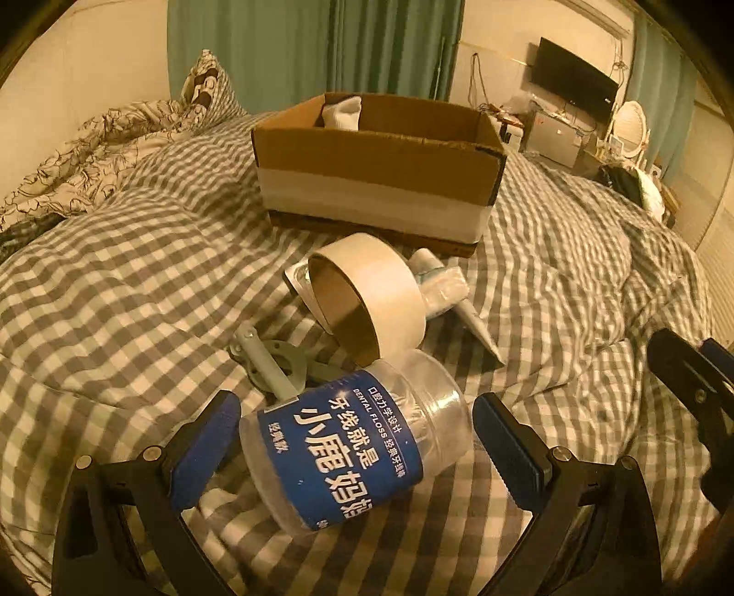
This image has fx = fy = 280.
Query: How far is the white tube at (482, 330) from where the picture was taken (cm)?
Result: 17 centimetres
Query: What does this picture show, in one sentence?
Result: A gripper reaches toward a few small household items and an open box lying on a checked bedspread in a bedroom.
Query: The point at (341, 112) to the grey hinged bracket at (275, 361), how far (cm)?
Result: 30 centimetres
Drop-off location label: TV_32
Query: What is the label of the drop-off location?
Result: TV_32
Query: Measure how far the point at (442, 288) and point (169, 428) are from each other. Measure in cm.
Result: 16 centimetres
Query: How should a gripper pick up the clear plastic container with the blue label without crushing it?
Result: Grip its sides gently.
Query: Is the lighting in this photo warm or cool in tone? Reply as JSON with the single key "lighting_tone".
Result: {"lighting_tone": "warm"}
